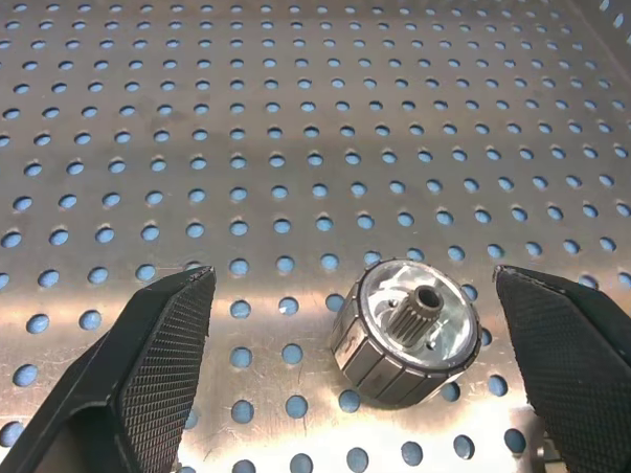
**Under 0.051 metres from the camera, point 596,423? Yes or no?**
No

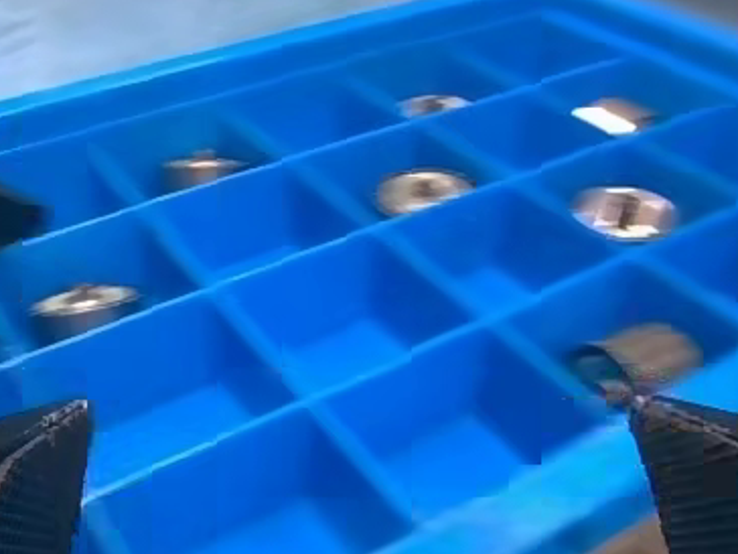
**Under 0.6 metres from the camera, point 290,84? Yes or no?**
Yes

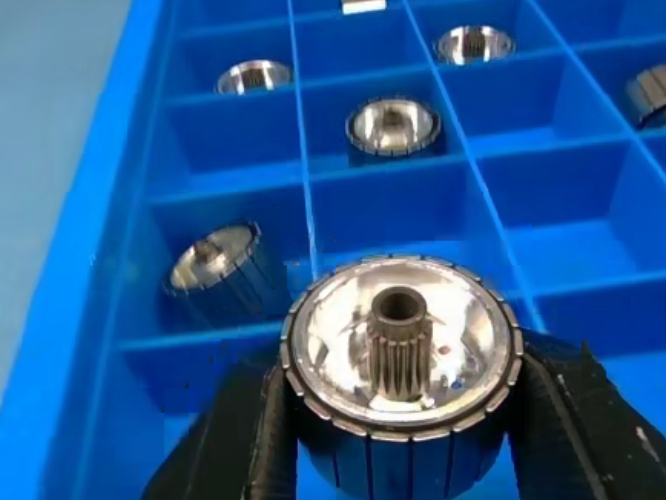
**Under 0.1 metres from the camera, point 97,190? Yes or no?**
No

